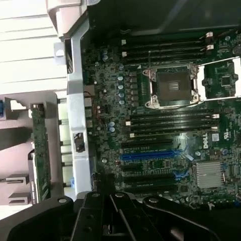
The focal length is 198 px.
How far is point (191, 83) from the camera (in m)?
0.34
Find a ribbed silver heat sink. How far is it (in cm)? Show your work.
Pixel: (209, 174)
Opposite edges: (208, 161), (210, 188)
Apparent size = √((210 − 208)² + (188 − 161)²) = 27 px
Actual size ≈ 4.6 cm
Distance from the camera = focal length × actual size / apparent size = 198 × 4.6 / 27 = 33.7 cm
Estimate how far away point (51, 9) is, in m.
0.20
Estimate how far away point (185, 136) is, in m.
0.34
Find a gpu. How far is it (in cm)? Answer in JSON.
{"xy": [40, 150], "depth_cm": 30.7}
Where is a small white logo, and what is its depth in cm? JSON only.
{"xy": [226, 136], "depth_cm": 34.2}
